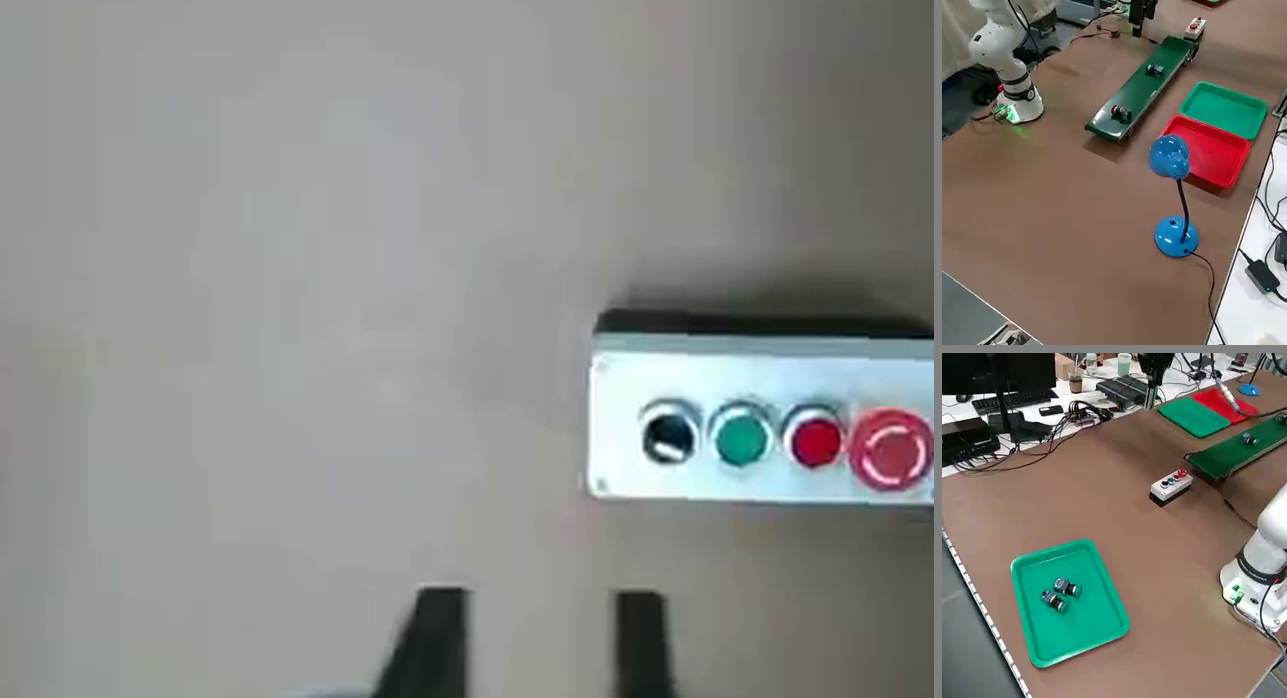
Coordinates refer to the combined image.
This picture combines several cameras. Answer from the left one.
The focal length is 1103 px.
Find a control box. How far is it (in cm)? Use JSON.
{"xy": [776, 419], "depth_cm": 50.0}
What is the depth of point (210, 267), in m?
0.561
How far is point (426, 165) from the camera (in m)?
0.544
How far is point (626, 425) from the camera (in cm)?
50.4
